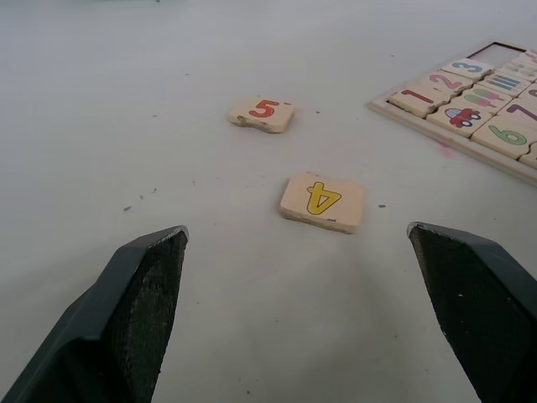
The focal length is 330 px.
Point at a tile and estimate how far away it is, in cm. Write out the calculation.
Pixel: (323, 201)
Edge pixels: (284, 193), (362, 209)
Size in the image = √((362 - 284)² + (209 - 193)²) = 80 px
Real size ≈ 3.4 cm
Depth = focal length × real size / size in the image = 330 × 3.4 / 80 = 14.0 cm
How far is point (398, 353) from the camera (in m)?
0.105
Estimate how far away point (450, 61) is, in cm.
27.1
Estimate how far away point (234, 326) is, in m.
0.110
